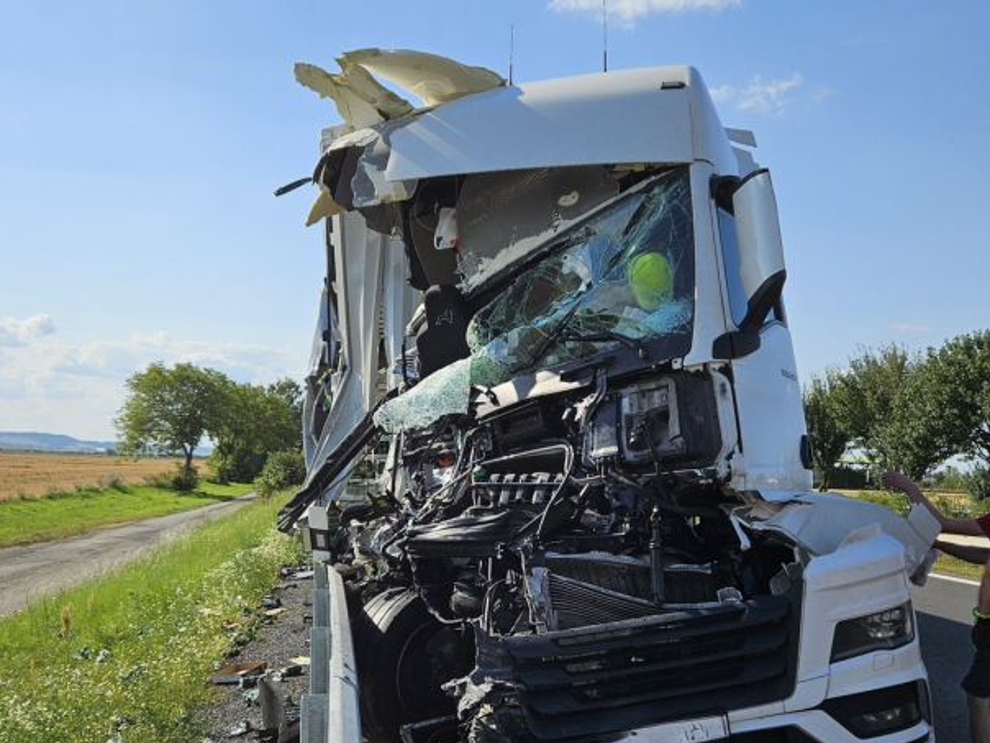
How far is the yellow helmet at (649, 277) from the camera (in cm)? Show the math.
Opposite edges: (649, 251), (649, 310)
Actual size ≈ 24.7 cm
Size in the image = 310 − 251 = 59 px
Focal length ≈ 900 px
Depth = focal length × actual size / size in the image = 900 × 24.7 / 59 = 376.8 cm
